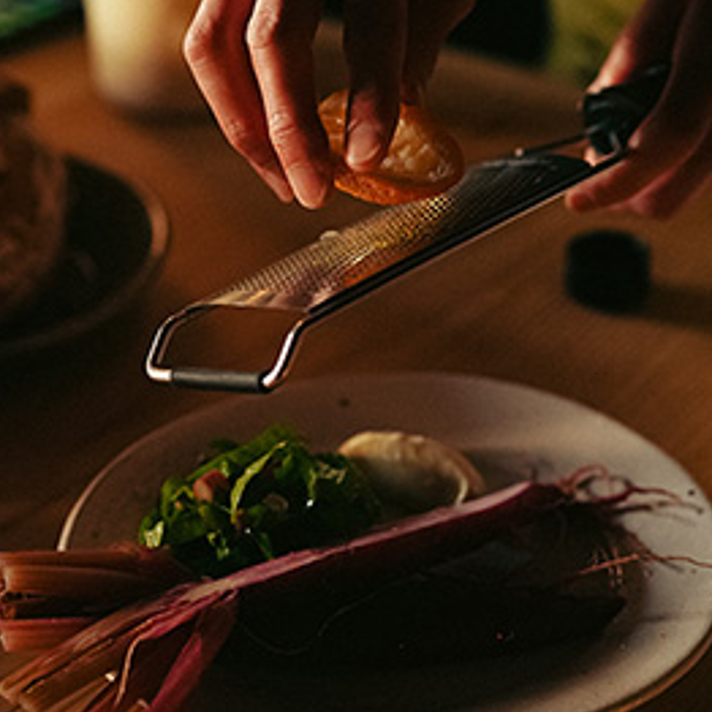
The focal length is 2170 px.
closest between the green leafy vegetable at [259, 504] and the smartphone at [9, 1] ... the green leafy vegetable
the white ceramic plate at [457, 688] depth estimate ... 79.5 cm
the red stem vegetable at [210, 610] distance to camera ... 78.8 cm
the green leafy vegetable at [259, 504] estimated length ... 9.0 cm
